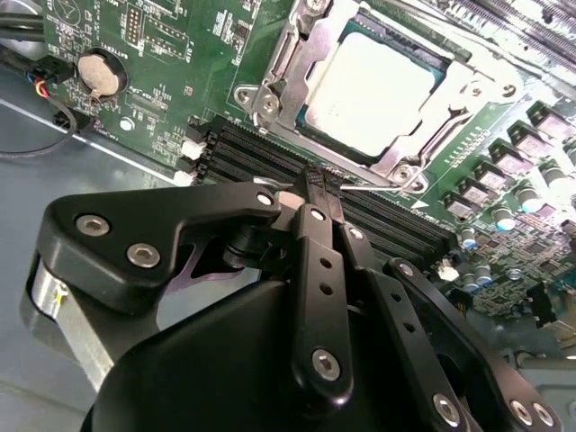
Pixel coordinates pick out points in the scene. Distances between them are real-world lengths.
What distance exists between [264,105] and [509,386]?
0.435 ft

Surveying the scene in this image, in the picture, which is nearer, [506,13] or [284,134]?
[506,13]

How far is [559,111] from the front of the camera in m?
0.139

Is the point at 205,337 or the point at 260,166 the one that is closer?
the point at 205,337

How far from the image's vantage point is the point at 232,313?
0.239 feet

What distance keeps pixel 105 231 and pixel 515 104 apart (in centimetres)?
15.3

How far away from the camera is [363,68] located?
0.137 meters

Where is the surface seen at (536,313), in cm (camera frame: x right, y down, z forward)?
(13.9, 5.5, 19.7)

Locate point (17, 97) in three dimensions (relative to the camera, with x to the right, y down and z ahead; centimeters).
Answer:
(-14.6, -6.3, 19.2)

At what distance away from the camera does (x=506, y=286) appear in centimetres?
21.1

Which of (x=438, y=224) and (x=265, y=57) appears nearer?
(x=265, y=57)

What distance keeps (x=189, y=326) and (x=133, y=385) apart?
0.015m

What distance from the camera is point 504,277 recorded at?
20.6 cm

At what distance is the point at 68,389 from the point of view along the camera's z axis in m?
0.124

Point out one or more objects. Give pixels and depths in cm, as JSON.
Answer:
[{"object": "cpu cover", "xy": [396, 156], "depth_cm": 16.0}, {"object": "thin locking lever", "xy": [378, 186], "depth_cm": 18.0}]

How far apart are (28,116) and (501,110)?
0.752 ft

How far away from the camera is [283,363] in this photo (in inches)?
2.53

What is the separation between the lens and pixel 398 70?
13.4cm
